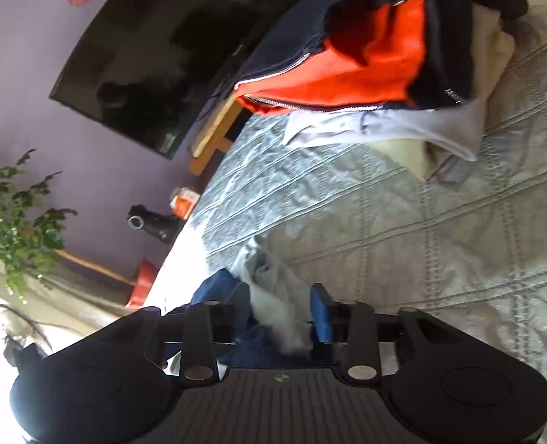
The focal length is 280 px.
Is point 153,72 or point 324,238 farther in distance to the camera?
point 153,72

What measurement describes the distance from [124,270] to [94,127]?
0.723 m

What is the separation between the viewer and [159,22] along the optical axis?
2.586 feet

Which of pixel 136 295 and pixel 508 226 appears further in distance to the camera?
pixel 136 295

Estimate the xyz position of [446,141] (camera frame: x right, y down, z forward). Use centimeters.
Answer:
(8.0, -3.8, 10.8)

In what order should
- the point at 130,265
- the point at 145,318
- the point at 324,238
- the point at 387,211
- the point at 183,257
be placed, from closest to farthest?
the point at 145,318 < the point at 387,211 < the point at 324,238 < the point at 183,257 < the point at 130,265

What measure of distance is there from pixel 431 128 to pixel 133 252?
1420mm

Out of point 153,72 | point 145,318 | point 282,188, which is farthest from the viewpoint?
point 153,72

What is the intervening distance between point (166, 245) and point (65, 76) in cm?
85.3

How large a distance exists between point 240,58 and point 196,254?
32.27 inches

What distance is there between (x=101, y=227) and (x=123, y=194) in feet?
0.675

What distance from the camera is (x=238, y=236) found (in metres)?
0.316

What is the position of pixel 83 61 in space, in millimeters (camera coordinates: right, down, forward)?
(-722, -611, 739)

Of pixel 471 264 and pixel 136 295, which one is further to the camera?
pixel 136 295

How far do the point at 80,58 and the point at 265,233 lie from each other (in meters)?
1.067

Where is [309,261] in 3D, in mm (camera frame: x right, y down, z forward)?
(26, 29, 204)

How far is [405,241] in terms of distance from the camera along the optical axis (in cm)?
14.3

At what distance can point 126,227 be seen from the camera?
48.25 inches

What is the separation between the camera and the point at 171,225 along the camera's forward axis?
1.205 m

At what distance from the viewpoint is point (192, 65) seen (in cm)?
91.9

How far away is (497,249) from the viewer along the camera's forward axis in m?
0.097

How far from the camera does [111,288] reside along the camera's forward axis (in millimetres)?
1256

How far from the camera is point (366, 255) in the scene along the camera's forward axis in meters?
0.163
